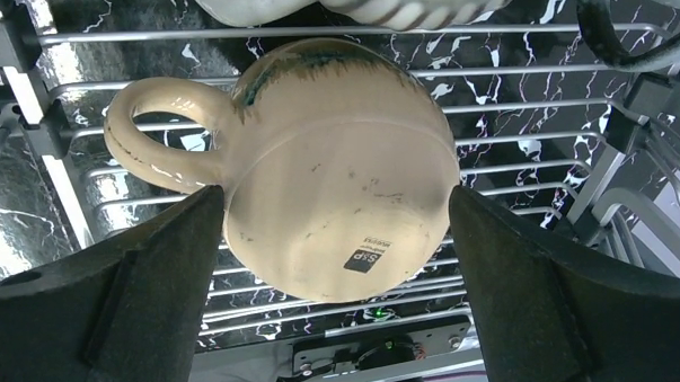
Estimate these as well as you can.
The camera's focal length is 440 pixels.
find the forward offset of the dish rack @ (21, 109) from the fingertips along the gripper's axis About 1.2 inches, forward only.
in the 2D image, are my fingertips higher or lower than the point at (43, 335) The fingertips are higher in the 2D image.
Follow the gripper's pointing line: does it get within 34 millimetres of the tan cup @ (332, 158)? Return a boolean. true
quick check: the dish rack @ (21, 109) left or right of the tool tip For the dish rack @ (21, 109), it's left.
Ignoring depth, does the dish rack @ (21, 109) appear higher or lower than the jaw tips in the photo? The dish rack @ (21, 109) is higher in the photo.
